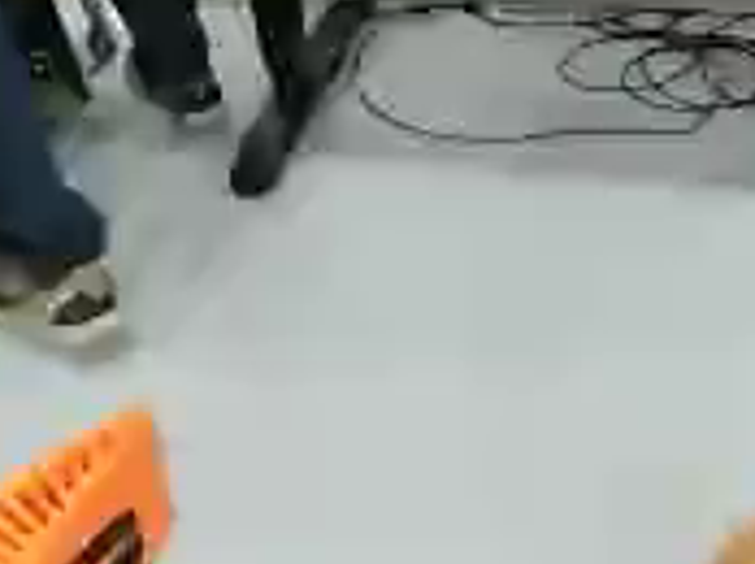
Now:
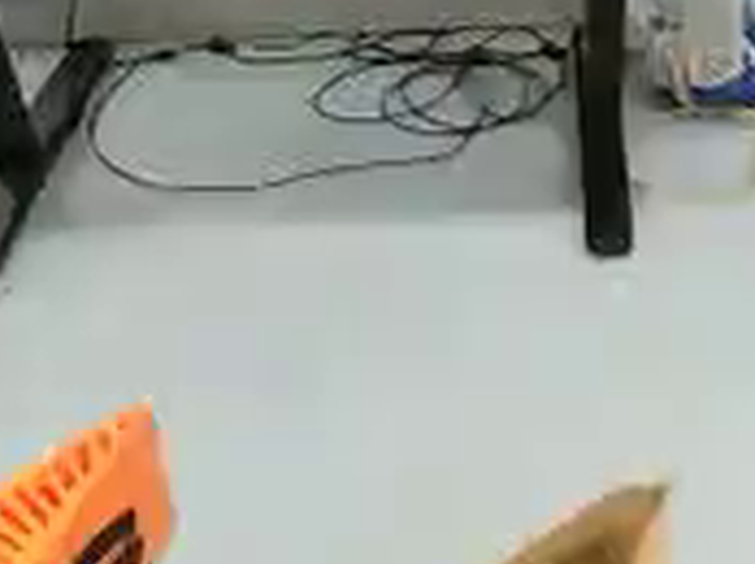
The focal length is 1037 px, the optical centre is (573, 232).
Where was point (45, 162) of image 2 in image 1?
[314, 97]
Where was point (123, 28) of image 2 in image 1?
out of view
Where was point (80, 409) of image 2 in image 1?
[341, 322]
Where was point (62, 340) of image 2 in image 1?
[326, 259]
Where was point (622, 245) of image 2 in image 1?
out of view
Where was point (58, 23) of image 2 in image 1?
out of view
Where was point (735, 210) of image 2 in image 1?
out of view
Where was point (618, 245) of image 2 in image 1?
out of view
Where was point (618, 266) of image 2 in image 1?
out of view
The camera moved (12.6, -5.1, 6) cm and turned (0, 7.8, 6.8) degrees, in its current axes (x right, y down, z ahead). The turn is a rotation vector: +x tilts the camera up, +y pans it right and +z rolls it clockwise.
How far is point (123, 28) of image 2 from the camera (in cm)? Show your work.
Match in image 1: out of view, so can't triangulate
Estimated depth ≈ 183.4 cm
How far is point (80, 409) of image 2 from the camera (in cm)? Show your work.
Match in image 1: (341, 322)
Lens distortion: small
Without the rotation = (341, 322) rotated by (0, -7.8, -6.8) degrees = (201, 362)
Shift in x = 201 − 80 = 121 px
Pixels from centre = 201 − 573 = -372 px
Depth = (focal length × move right − pixels from centre × move ahead) ÷ shift = (1037 × 12.6 − (-372) × 6) ÷ 121 = (13066.2 − (-2232)) ÷ 121 = 15298.2 ÷ 121 = 126.4 cm
